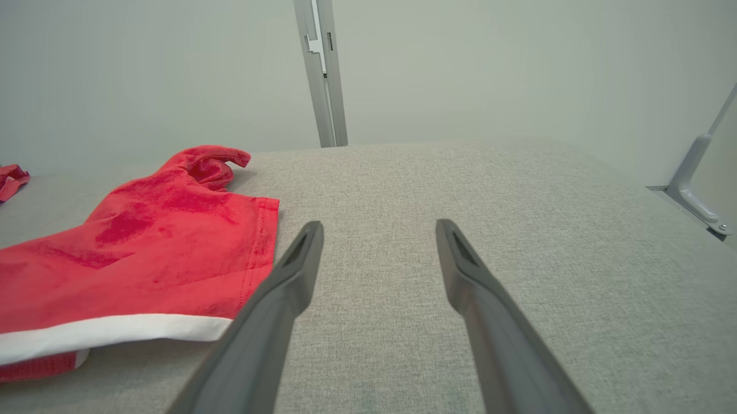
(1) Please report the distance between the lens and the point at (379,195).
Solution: Measured from the camera, the point at (379,195) is 311 millimetres away.
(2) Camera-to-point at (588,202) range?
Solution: In camera coordinates, the point at (588,202) has a depth of 292 millimetres.
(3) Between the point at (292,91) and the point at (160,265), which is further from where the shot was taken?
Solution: Of the pair the point at (160,265) and the point at (292,91), the one farther out is the point at (292,91).
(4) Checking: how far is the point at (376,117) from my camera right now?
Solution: Measured from the camera, the point at (376,117) is 722 millimetres away.
